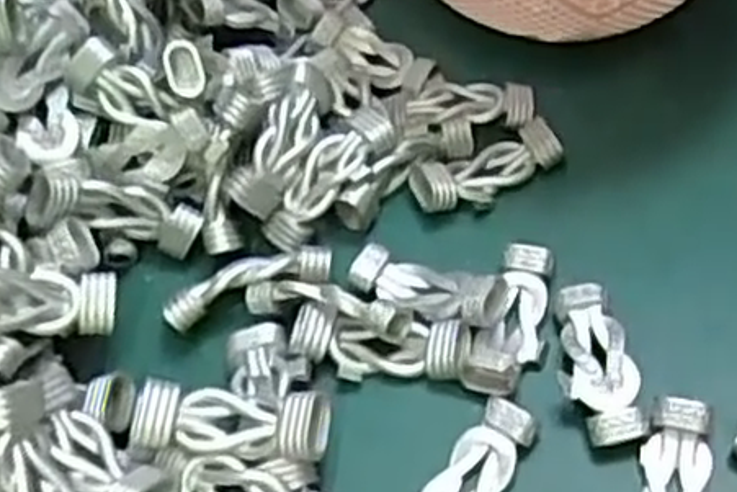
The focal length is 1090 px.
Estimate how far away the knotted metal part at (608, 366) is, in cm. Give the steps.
Edge pixels: (570, 285), (623, 446)
True span ~ 4.2 cm
Apparent span = sqrt((623 - 570)**2 + (446 - 285)**2) = 169 px
Distance from the camera = focal length * true span / apparent span = 1090 * 4.2 / 169 = 27.1 cm
